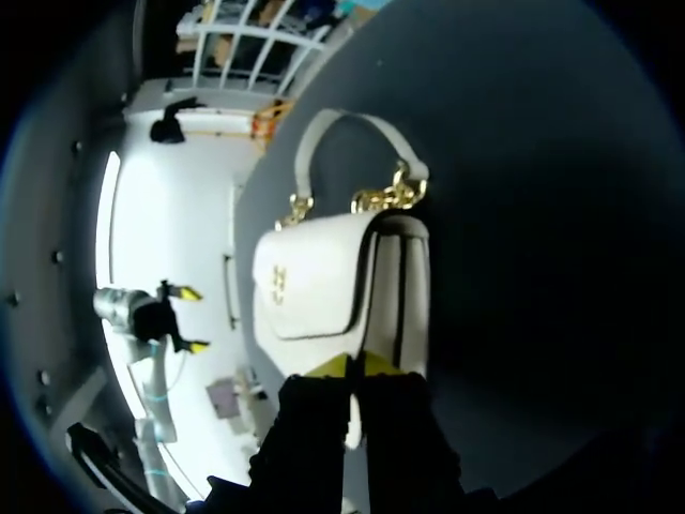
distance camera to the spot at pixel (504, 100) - 7.1 centimeters
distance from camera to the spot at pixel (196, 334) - 225.5 centimeters
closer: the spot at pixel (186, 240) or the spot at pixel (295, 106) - the spot at pixel (295, 106)
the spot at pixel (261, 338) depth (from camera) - 22.3 centimeters
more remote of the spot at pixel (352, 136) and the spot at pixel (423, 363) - the spot at pixel (352, 136)
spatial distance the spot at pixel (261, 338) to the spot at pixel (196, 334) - 285.5 centimeters
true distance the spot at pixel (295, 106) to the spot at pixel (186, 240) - 263.2 centimeters
